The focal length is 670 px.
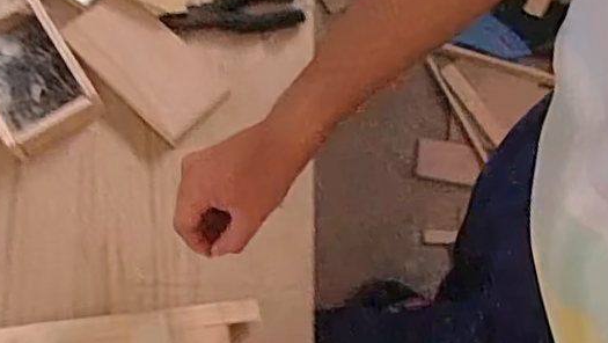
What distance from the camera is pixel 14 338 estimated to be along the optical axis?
0.572 m

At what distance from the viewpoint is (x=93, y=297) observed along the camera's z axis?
2.008 ft

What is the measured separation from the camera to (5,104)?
0.631m

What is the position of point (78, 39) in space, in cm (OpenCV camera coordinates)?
(-22.4, -12.8, 66.0)

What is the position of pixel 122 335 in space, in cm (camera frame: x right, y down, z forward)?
(-16.6, 14.9, 58.6)

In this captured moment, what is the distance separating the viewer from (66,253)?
62.4 centimetres

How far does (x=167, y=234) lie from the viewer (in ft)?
2.123

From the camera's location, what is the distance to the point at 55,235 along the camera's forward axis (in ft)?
2.058

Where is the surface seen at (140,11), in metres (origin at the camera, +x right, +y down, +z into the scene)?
(-0.167, -0.160, 0.681)

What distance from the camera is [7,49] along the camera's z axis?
2.148 ft

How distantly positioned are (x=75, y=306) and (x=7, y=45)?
0.873 ft

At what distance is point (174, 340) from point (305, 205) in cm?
17.8

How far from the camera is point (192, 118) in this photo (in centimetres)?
66.5

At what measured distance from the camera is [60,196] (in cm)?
63.7
